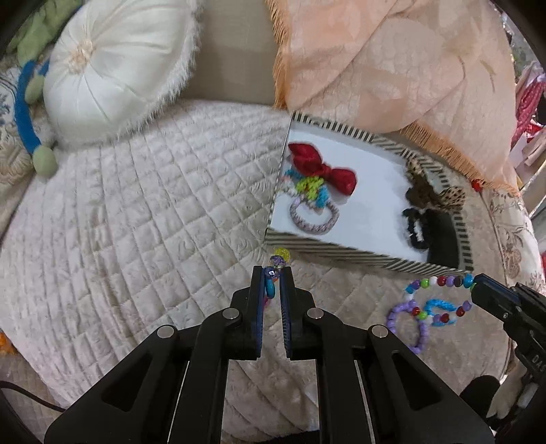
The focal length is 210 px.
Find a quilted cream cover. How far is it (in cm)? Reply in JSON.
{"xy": [145, 232], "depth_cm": 21.4}
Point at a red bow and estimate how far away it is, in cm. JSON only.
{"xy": [306, 157], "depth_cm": 26.0}
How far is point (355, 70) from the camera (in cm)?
29.6
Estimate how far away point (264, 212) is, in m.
0.249
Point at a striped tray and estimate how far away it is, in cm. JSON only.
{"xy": [294, 242], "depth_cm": 20.6}
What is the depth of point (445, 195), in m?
0.270
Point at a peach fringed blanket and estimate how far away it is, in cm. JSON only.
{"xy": [344, 54], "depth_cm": 25.9}
